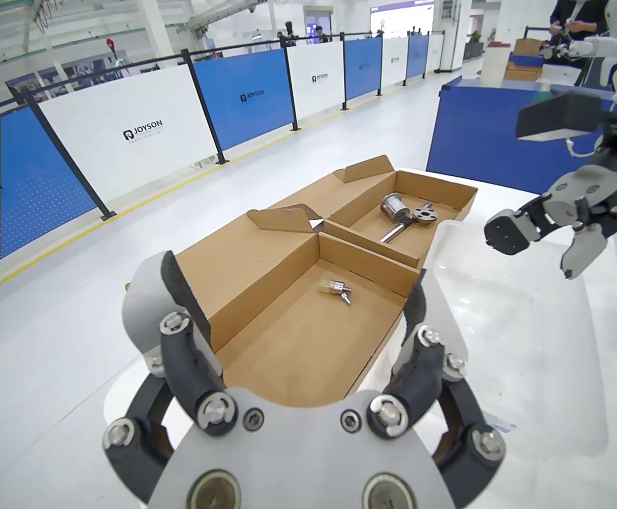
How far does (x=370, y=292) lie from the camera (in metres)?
0.422

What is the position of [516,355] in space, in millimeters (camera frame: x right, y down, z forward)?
(306, 135, 306)

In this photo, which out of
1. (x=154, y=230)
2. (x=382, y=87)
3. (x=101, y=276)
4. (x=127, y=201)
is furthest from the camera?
(x=382, y=87)

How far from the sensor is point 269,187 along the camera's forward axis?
2219mm

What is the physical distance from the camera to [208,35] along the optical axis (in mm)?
3632

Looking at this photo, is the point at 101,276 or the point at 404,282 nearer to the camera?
the point at 404,282

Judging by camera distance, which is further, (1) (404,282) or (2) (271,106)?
(2) (271,106)

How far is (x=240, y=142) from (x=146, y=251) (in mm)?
2004

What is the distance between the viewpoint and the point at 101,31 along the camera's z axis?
2.822m

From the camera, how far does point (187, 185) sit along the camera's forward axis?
101.90 inches

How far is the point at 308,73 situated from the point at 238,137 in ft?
4.838

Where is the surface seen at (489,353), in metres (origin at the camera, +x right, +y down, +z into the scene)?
(0.271, 0.133, 0.316)

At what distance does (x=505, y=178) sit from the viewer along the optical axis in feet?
2.746

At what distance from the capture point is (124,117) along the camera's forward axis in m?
2.073

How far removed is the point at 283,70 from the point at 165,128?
177.0 cm

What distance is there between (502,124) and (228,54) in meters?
3.413

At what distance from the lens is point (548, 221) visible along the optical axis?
0.245 meters

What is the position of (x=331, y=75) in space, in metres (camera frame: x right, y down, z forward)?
(0.503, -2.943, 3.562)

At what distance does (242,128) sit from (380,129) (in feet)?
6.004

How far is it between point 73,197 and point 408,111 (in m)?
4.507

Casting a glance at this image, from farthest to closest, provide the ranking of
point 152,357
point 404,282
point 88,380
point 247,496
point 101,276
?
point 101,276
point 88,380
point 404,282
point 152,357
point 247,496

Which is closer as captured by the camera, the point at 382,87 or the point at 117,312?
the point at 117,312

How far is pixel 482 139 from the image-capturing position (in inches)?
32.25
